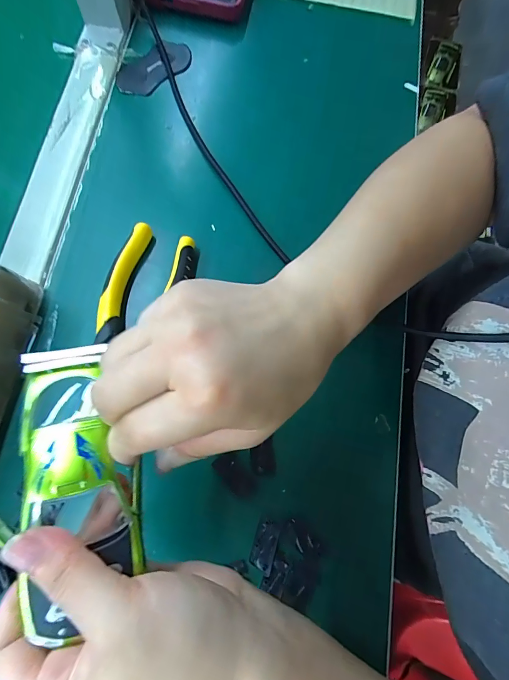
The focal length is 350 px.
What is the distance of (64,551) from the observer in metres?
0.14

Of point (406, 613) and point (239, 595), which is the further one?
point (406, 613)

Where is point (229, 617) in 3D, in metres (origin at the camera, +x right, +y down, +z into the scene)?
(-0.011, 0.121, 0.153)

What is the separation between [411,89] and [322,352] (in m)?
0.34

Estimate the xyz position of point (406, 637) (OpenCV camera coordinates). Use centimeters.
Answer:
(21.3, 41.7, 49.3)

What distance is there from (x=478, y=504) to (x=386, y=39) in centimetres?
41.3

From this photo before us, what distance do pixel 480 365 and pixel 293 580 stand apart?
190 mm

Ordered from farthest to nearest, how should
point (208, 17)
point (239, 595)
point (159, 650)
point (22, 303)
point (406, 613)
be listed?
point (406, 613) → point (208, 17) → point (22, 303) → point (239, 595) → point (159, 650)

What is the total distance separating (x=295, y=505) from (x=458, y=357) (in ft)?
0.50

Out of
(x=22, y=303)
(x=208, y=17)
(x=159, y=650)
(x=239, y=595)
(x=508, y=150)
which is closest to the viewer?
(x=159, y=650)

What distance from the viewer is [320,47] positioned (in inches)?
13.60

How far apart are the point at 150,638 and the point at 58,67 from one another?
0.49 meters

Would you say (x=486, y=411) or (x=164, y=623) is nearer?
(x=164, y=623)

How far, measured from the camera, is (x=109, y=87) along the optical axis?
33.2cm

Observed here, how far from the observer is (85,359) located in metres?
0.19

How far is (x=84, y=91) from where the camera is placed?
329 mm

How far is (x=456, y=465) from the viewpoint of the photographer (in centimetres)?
22.7

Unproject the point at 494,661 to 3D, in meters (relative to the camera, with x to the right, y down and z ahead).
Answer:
(0.123, 0.165, 0.181)

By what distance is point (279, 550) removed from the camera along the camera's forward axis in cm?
24.8

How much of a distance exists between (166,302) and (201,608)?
133 mm

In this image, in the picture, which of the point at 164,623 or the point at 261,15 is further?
the point at 261,15

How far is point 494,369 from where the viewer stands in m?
0.22

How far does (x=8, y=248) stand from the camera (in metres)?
0.29
